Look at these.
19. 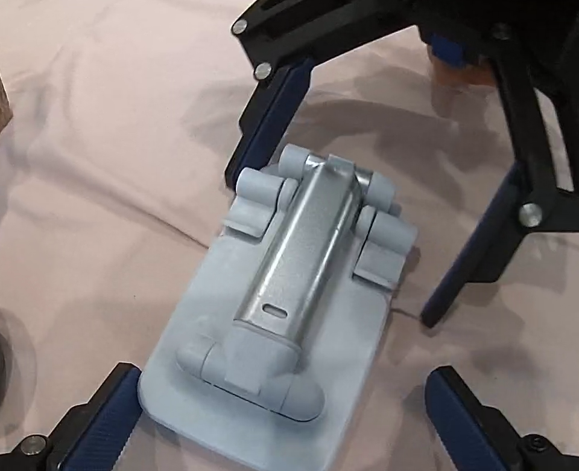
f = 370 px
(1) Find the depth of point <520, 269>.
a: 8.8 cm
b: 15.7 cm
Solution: b
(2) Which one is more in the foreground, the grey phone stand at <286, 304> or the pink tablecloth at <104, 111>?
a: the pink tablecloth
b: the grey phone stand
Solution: b
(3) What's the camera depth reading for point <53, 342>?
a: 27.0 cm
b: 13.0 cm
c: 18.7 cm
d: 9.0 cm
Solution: b
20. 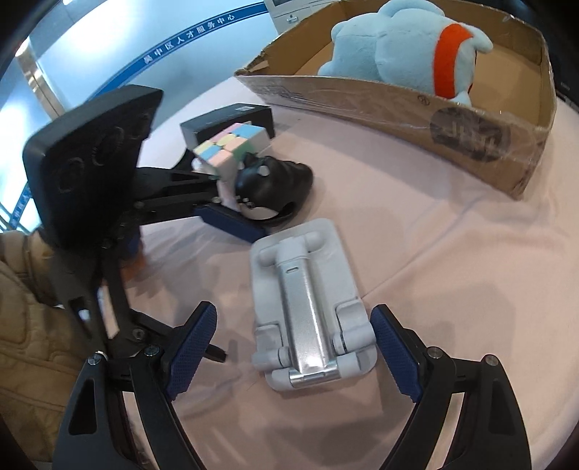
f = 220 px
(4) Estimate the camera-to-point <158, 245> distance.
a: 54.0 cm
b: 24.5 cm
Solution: b
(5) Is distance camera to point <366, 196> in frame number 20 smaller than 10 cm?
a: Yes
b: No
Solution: b
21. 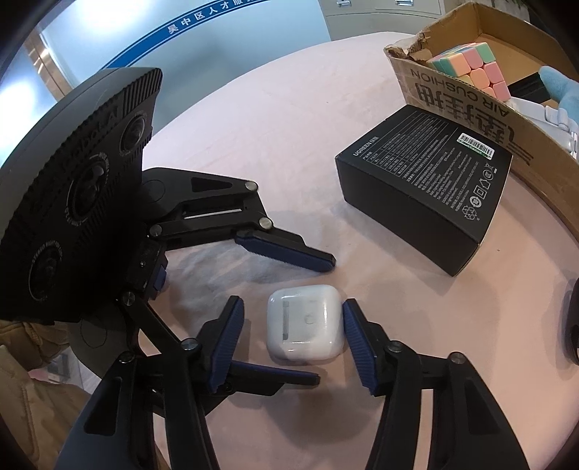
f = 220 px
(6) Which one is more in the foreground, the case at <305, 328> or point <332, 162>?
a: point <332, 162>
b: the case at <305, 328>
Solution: b
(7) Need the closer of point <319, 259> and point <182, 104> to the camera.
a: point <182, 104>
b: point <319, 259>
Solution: b
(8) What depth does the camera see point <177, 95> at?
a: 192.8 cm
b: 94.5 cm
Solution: b
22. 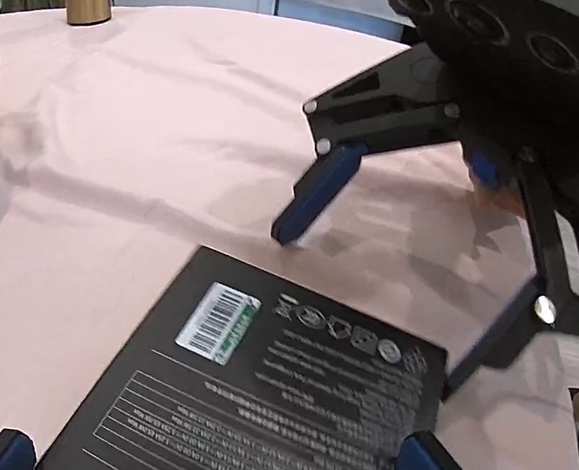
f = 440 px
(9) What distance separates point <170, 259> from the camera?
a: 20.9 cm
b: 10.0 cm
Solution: a
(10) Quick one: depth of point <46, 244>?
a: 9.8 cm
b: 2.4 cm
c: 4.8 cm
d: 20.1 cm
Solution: d
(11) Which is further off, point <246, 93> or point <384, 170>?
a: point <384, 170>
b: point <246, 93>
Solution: b
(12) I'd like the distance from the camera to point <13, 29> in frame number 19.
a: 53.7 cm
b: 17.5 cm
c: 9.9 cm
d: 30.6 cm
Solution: d
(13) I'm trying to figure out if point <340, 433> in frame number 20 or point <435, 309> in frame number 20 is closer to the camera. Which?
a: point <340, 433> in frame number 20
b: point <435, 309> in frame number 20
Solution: a
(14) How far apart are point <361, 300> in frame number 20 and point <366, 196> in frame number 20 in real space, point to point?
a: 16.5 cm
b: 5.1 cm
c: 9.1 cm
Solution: c
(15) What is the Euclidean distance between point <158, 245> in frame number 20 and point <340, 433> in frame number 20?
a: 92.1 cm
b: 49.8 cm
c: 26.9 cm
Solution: c
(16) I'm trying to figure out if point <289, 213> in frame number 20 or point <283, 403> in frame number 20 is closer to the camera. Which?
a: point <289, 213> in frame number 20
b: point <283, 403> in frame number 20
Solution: b
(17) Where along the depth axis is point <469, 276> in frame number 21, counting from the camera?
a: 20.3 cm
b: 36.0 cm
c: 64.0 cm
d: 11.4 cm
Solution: d
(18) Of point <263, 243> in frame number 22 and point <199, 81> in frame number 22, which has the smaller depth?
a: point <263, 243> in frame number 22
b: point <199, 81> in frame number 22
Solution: a
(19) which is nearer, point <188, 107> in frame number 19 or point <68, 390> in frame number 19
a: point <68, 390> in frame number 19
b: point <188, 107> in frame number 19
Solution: a
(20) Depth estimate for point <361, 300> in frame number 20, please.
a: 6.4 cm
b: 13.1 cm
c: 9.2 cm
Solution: b
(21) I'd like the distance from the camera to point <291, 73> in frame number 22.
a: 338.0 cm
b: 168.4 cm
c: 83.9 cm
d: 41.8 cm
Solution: d
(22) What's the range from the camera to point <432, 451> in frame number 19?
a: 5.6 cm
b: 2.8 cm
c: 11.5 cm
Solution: c
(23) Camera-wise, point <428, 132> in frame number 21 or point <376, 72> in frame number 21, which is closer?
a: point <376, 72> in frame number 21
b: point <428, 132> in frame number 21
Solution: b
